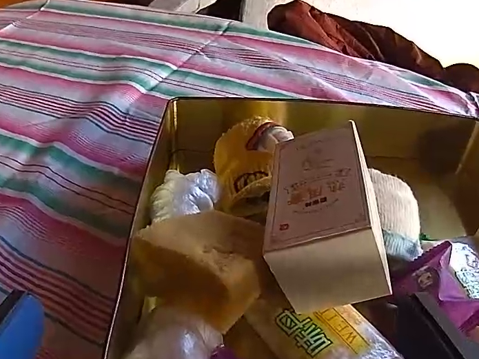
**Versus the gold metal tin at (311, 109), is the beige box at (325, 218) closer or farther in camera depth?**
closer

**For grasp planning: is the width of the beige box at (325, 218) less than 30 mm? True or false?**
false

**Which is it in the photo: is the gold metal tin at (311, 109) up or down from the beige box at (325, 218)?**
up

**To get the beige box at (325, 218) to the horizontal middle of the wrist-camera image, which way does it need to be moved sideways?**
left

